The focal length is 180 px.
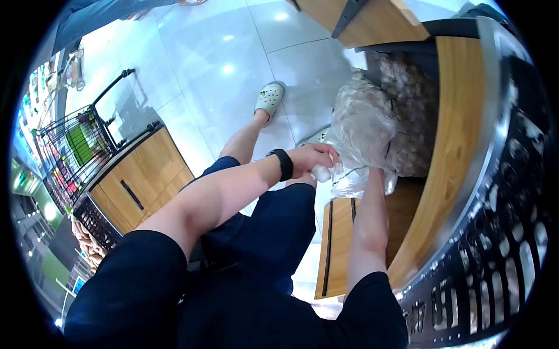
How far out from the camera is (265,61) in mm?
762

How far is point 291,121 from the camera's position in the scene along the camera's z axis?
3.130ft

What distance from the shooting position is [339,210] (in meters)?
1.099

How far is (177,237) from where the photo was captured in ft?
0.603

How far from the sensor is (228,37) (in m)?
0.691

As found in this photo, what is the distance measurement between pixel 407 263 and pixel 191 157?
1445 millimetres

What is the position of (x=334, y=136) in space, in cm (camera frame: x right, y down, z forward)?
(12.6, -9.4, 42.0)

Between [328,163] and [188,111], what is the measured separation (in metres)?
1.072

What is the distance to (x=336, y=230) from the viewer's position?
100.5 centimetres

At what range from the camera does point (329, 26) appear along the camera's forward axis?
0.530 metres

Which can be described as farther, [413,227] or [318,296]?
[318,296]

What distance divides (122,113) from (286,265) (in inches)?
80.62

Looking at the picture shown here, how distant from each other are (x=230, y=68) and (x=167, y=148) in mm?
803

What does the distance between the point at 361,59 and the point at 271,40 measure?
17.42 inches

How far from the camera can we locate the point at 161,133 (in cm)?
111.4

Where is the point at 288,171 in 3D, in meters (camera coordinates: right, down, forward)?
(0.012, -0.007, 0.363)

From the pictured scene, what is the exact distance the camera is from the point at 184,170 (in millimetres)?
1300

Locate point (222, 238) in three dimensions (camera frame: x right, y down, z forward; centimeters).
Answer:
(-15.4, 16.3, 41.7)

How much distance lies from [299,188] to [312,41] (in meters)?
0.663
